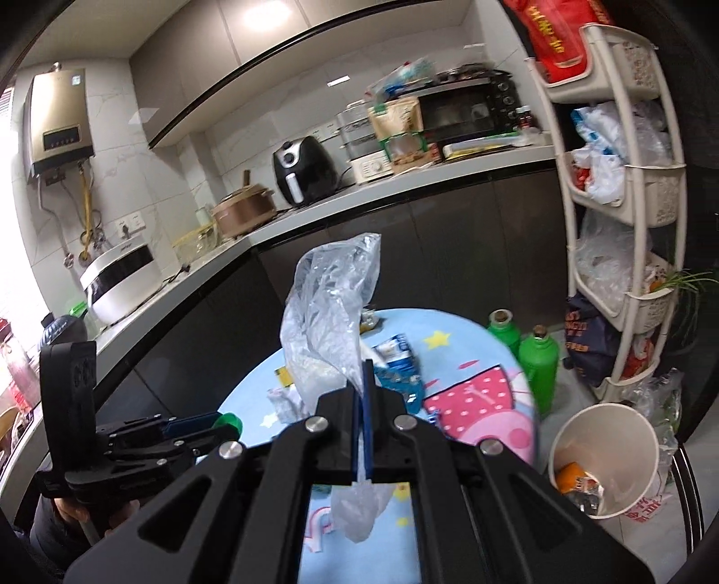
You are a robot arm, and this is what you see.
Prompt: Figure out whether the point at (407, 247) or the point at (256, 131) is nearer the camera.
Response: The point at (407, 247).

Prompt: Is the point at (485, 237) or the point at (178, 210) the nearer one?
Response: The point at (485, 237).

Prompt: Depth-wise, which is further back, the point at (245, 125) or the point at (180, 326)?
Response: The point at (245, 125).

